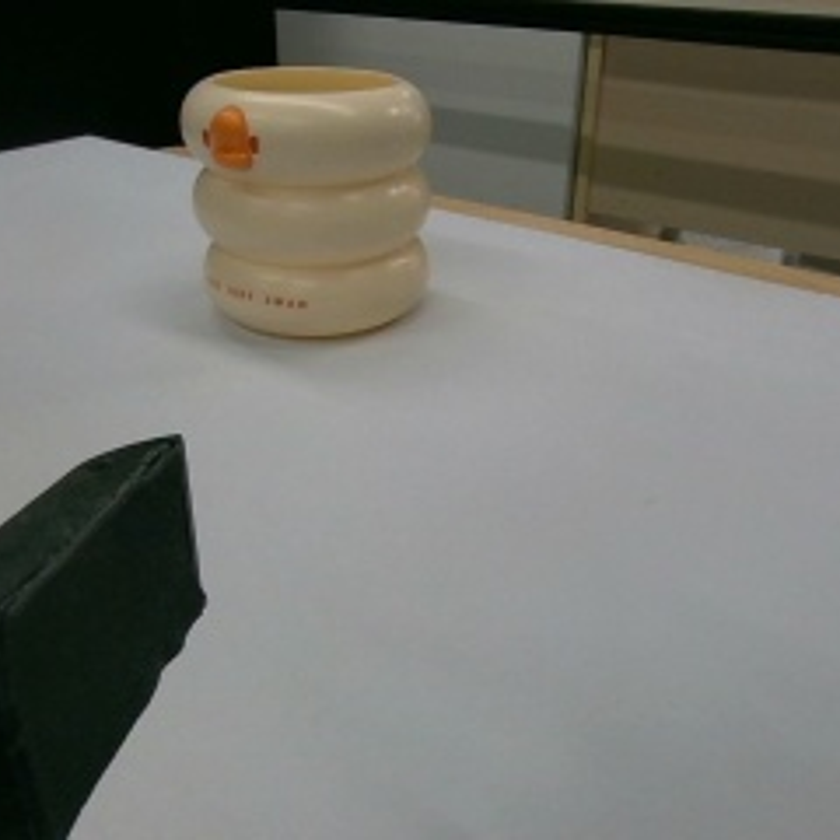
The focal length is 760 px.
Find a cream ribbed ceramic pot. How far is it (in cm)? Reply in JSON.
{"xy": [306, 134], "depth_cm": 28.1}
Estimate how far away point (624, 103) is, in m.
1.410
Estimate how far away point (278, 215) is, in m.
0.293
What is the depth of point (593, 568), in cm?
21.1
